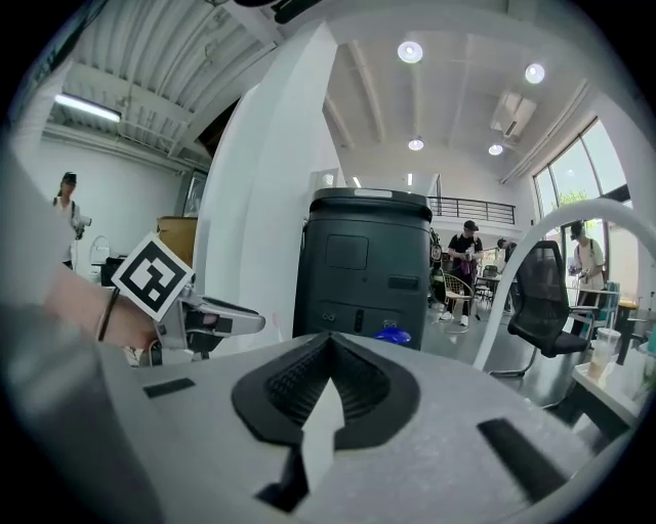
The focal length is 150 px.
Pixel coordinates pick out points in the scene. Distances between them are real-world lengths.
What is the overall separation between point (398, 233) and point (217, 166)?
129.1 cm

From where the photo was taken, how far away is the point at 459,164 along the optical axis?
3548mm

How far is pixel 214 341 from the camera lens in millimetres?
176

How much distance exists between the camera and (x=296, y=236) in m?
0.536

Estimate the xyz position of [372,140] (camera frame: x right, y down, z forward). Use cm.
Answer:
(130.6, -361.9, 405.5)

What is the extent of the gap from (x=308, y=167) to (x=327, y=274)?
0.421 metres

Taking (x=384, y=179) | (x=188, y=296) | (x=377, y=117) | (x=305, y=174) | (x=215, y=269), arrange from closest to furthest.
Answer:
1. (x=188, y=296)
2. (x=215, y=269)
3. (x=305, y=174)
4. (x=377, y=117)
5. (x=384, y=179)

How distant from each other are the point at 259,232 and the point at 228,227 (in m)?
0.093

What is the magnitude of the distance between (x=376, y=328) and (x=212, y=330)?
1.720ft

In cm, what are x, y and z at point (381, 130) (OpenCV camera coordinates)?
(149.9, -370.9, 366.0)

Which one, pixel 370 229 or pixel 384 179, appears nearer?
pixel 370 229

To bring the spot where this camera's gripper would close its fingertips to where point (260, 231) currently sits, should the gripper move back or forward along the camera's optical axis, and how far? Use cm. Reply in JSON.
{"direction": "forward", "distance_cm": 27.7}

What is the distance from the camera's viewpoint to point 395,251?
0.541 meters

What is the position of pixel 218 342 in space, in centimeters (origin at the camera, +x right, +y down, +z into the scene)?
(-16.1, 12.3, 18.0)

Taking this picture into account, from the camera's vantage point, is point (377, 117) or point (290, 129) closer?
point (290, 129)

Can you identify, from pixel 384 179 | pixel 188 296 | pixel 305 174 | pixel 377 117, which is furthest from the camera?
pixel 384 179

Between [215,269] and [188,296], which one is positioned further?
[215,269]

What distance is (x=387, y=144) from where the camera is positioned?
13.656ft

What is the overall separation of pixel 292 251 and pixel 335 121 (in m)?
4.521

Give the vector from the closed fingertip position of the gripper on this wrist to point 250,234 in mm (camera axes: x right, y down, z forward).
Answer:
(-189, -109, 249)

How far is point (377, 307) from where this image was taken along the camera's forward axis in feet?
1.768

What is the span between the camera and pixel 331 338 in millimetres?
98

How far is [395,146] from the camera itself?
161.20 inches

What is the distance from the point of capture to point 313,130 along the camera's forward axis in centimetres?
52.9

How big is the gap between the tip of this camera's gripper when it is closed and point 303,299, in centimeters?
51.8

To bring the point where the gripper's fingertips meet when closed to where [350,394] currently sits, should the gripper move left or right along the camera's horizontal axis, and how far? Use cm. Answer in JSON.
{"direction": "right", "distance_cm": 2.0}

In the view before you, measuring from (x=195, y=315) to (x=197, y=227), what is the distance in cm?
114.1
